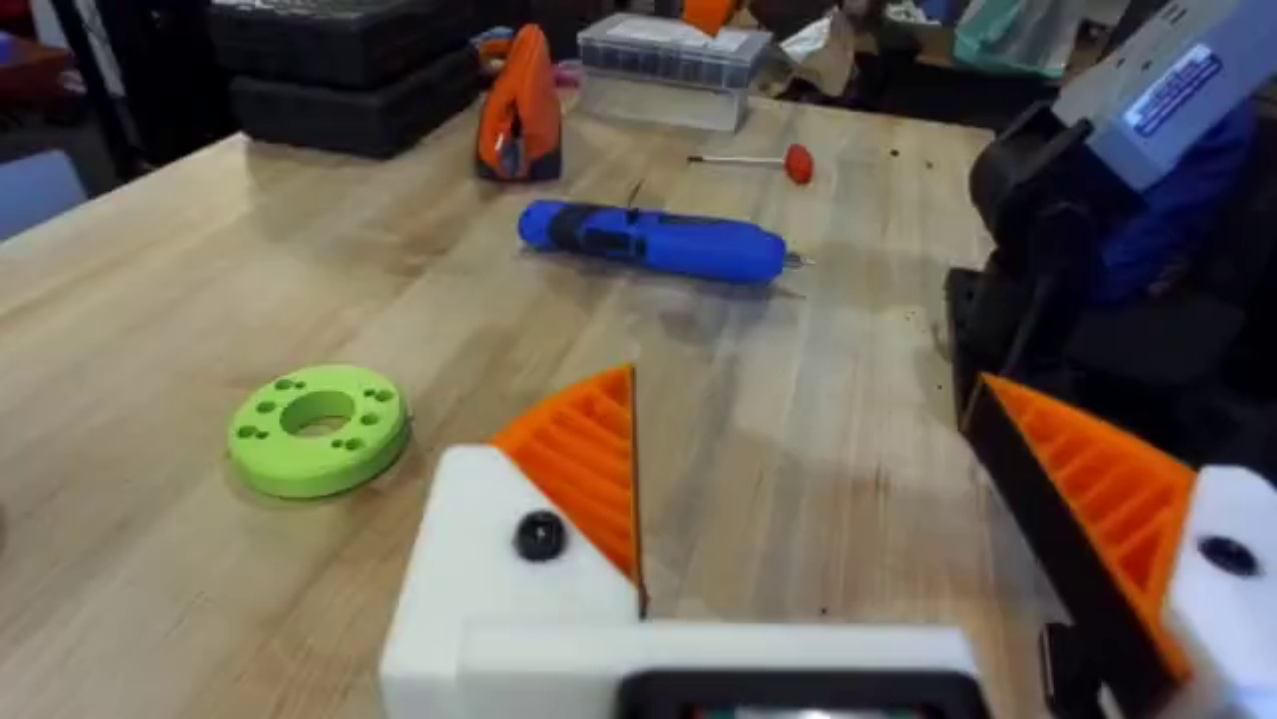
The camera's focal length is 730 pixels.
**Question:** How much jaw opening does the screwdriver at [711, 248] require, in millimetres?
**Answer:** Probably around 42 mm.

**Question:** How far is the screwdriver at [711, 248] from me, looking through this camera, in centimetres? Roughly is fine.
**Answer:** 53 cm.

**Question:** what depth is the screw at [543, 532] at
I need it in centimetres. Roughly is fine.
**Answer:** I'd say 13 cm.

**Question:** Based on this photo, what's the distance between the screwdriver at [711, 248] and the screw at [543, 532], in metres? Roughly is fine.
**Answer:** It's about 0.42 m.

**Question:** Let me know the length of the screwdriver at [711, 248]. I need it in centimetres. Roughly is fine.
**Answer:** That's around 23 cm.

